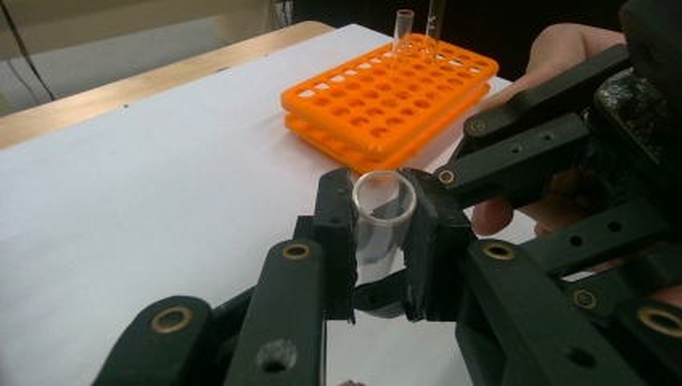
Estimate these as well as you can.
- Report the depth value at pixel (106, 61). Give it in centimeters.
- 186.8 centimeters
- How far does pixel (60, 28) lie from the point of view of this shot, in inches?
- 47.2 inches
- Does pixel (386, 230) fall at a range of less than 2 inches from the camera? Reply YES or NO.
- NO
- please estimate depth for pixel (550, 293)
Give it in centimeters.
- 6.0 centimeters
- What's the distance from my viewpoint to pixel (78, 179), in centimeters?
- 29.7 centimeters
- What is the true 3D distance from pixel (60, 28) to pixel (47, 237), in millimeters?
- 1352 millimeters
